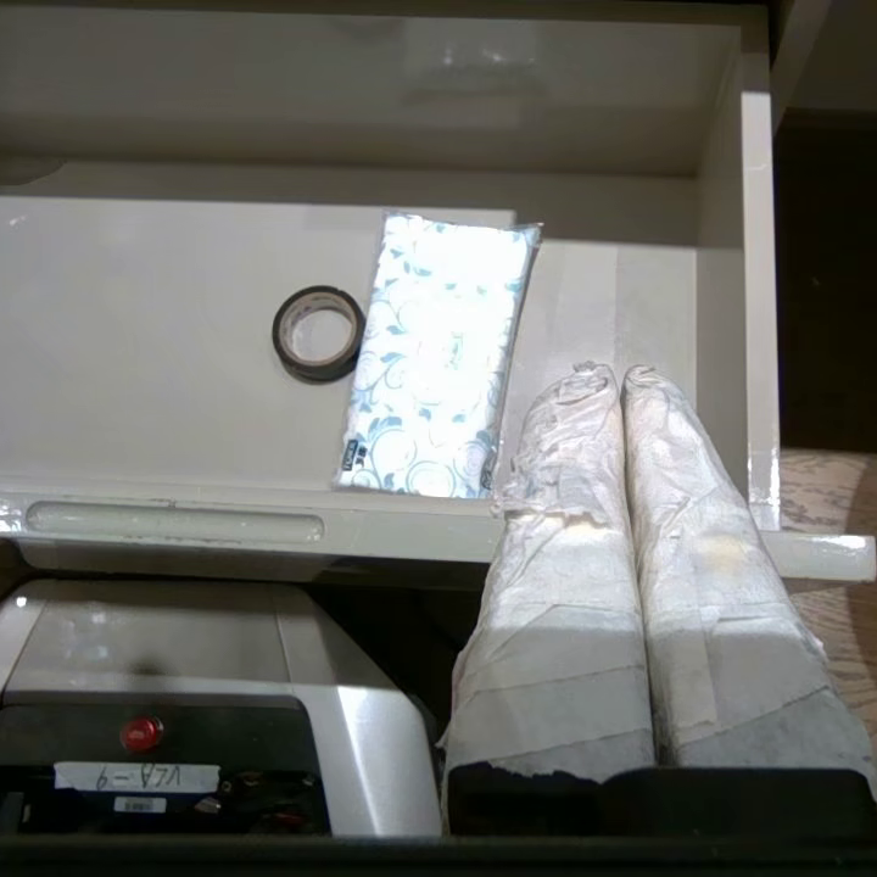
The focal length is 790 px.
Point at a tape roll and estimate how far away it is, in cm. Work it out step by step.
Pixel: (316, 300)
Opposite edges: (305, 380), (328, 287)
Size in the image = √((328 - 305)² + (380 - 287)²) = 96 px
Real size ≈ 6.9 cm
Depth = focal length · real size / size in the image = 790 · 6.9 / 96 = 56.8 cm
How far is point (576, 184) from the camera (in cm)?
58.2
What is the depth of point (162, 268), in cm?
56.5
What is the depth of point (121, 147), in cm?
57.2
